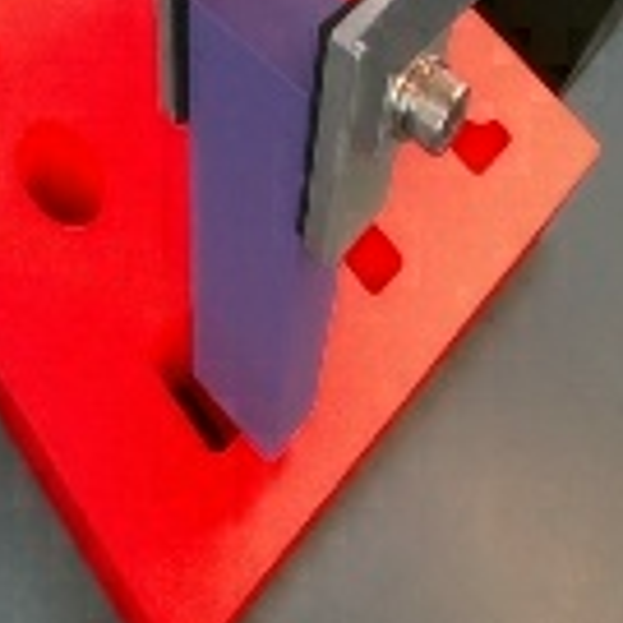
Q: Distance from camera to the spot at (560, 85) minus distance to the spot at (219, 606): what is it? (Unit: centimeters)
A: about 15.5 cm
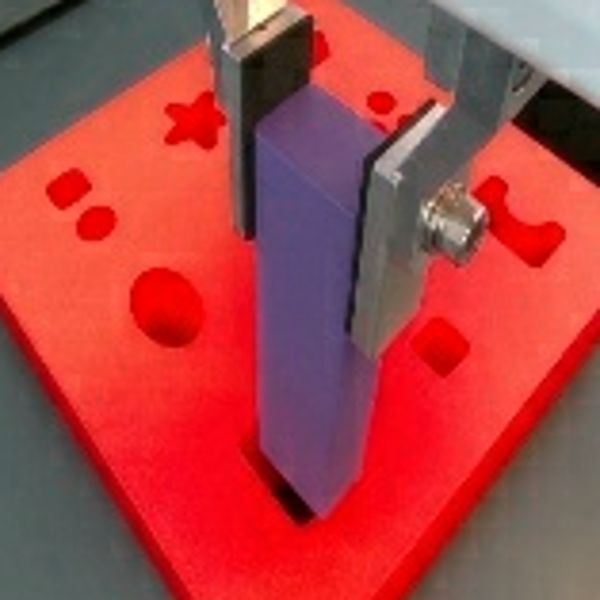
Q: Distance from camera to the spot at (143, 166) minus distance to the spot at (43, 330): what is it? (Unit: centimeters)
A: about 5.0 cm
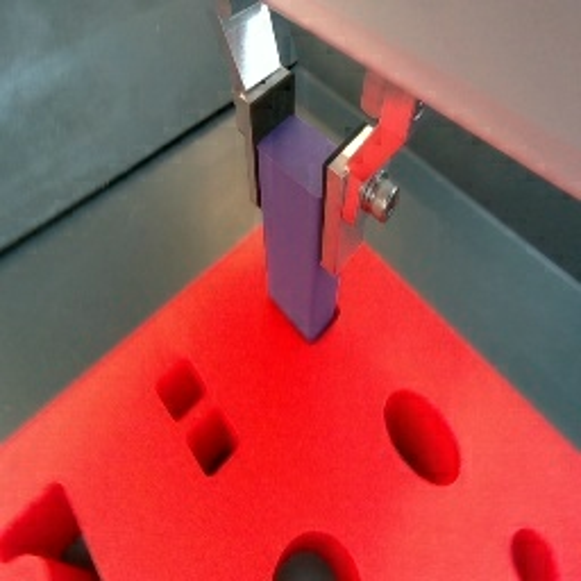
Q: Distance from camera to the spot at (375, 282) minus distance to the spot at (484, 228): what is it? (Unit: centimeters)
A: about -9.1 cm
